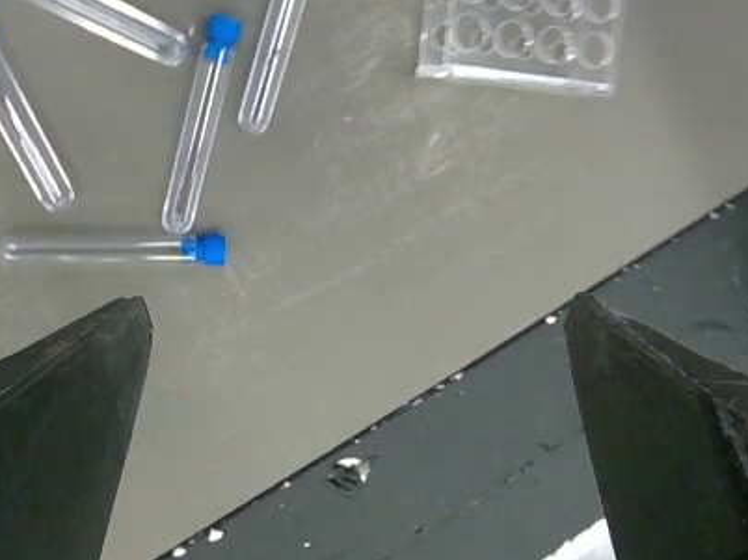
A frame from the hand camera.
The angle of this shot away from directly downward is 22°.
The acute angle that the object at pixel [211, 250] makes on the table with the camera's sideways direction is 3°.
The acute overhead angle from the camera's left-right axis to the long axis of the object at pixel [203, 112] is 74°.
